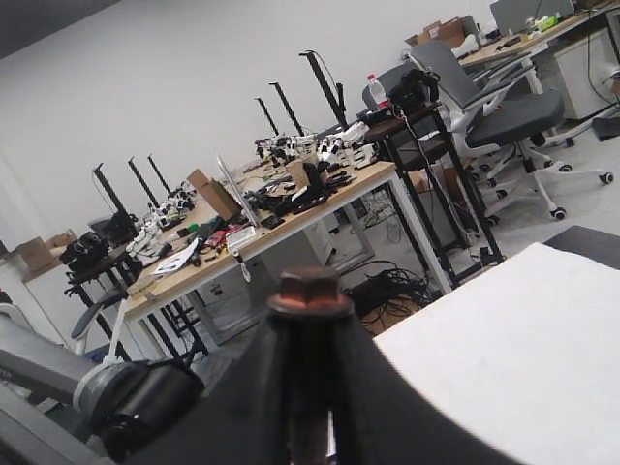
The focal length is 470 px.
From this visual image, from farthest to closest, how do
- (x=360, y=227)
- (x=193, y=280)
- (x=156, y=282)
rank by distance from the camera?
(x=360, y=227) > (x=156, y=282) > (x=193, y=280)

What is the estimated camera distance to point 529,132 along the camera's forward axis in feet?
7.67

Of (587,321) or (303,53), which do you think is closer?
(587,321)

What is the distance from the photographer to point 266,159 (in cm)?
395.3

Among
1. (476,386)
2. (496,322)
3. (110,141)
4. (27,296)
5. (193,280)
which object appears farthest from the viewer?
(110,141)

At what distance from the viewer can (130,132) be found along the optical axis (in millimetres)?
4286

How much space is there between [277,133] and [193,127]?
77.0 cm

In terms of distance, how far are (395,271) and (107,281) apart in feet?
5.49

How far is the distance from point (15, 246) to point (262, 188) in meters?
2.86

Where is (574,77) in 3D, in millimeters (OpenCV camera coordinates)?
(1767, -891, 3197)

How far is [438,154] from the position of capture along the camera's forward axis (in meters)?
2.18

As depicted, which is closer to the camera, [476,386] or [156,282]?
[476,386]

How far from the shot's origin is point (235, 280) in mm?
3767

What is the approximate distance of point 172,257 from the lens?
2202 mm

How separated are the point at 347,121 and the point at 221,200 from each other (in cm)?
69.7

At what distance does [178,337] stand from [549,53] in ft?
10.26

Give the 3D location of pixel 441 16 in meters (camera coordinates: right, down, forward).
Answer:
(1.212, -1.793, 4.429)

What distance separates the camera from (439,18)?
4432 millimetres

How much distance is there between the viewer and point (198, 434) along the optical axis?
6.6 centimetres

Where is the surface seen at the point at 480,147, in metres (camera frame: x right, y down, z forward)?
(0.886, -0.327, 2.488)

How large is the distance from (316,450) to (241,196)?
2.08 meters

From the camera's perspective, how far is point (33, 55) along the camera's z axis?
13.558 ft

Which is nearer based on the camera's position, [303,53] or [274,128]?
[303,53]
